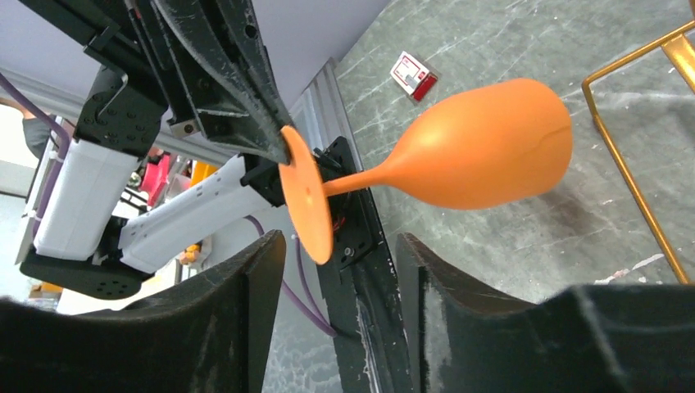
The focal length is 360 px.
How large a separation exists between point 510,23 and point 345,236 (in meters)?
0.31

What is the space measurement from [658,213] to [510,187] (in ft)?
0.39

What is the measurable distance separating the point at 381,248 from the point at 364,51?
335 mm

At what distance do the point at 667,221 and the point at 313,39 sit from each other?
54.9 cm

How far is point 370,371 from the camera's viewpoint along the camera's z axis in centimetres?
37.6

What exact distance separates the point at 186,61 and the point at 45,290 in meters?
2.86

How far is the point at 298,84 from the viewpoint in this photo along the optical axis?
681mm

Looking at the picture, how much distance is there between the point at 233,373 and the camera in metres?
0.07

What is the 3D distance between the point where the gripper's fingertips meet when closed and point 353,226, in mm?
308

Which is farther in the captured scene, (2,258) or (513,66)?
(2,258)

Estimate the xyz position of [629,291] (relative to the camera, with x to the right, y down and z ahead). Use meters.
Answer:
(0.027, 0.010, 0.035)

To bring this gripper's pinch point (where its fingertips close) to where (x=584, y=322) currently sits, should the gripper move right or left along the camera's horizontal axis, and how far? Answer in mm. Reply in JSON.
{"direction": "right", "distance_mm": 27}

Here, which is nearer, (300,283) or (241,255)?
(241,255)

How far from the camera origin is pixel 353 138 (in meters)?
0.53

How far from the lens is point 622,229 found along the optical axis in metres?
0.25

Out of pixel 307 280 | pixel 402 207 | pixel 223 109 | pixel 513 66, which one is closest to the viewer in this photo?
pixel 223 109

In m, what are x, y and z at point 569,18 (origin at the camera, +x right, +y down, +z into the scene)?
(0.200, -0.164, 0.326)

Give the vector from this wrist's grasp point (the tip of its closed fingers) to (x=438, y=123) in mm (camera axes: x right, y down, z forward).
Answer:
(55, -60, 55)

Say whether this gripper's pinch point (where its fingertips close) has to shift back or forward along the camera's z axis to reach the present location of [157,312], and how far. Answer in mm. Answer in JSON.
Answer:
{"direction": "back", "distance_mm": 82}

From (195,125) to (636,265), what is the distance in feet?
1.02

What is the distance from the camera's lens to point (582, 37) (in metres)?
0.31

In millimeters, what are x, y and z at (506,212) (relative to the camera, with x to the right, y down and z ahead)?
(138, 16, 319)

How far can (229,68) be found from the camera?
195 millimetres

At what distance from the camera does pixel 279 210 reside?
0.62 meters

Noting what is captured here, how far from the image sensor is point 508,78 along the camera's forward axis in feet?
1.17

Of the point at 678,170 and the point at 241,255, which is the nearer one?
the point at 241,255

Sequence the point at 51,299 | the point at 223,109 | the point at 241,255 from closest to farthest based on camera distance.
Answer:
the point at 241,255
the point at 223,109
the point at 51,299
